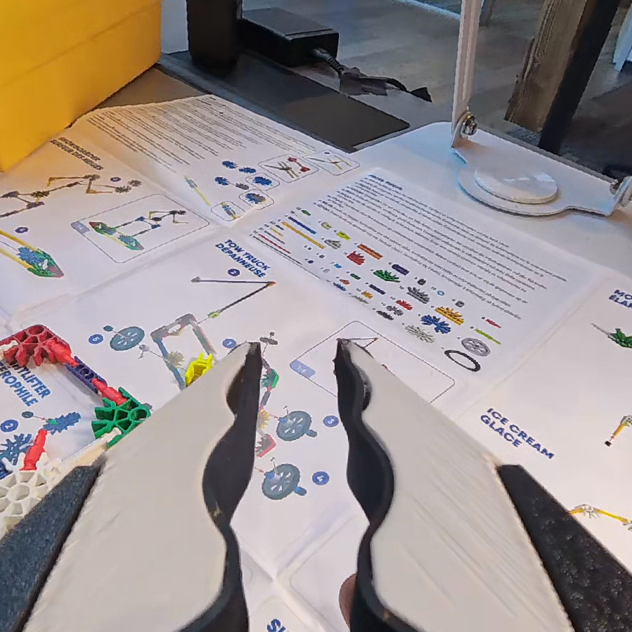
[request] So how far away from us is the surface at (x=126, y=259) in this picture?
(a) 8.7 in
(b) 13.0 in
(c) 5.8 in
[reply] b
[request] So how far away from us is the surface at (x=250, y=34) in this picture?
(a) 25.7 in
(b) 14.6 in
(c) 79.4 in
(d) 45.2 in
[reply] a
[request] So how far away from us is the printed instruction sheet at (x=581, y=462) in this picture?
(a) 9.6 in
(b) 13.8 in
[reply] a
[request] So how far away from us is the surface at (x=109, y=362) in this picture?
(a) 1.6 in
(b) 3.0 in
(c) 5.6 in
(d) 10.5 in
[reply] d
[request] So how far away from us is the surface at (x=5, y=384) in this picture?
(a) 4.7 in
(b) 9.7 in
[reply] b
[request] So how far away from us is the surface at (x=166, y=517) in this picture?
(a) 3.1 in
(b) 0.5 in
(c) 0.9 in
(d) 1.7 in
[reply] a
